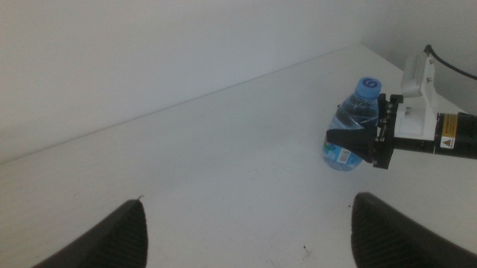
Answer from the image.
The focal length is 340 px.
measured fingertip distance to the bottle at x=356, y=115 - 16 in
